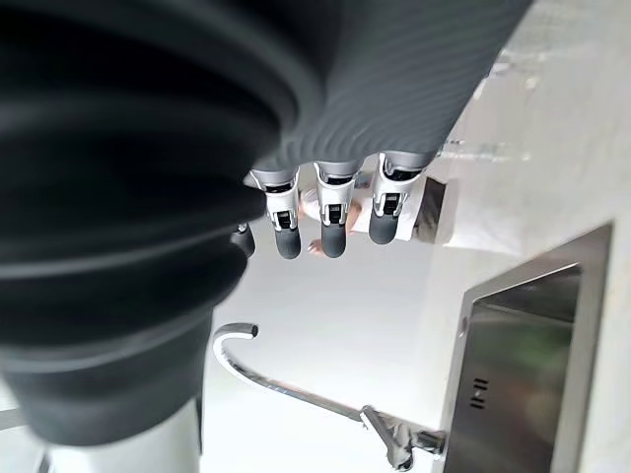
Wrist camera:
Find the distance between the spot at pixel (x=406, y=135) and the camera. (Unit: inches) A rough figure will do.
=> 4 in.
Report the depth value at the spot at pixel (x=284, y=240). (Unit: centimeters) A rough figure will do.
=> 18 cm.
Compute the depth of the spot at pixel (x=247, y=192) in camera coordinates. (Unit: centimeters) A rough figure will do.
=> 7 cm.
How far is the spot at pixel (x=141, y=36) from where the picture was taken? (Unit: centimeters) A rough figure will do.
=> 4 cm.
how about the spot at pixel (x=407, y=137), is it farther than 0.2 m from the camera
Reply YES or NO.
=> NO.
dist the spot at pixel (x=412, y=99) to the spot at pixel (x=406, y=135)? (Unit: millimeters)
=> 16 mm.
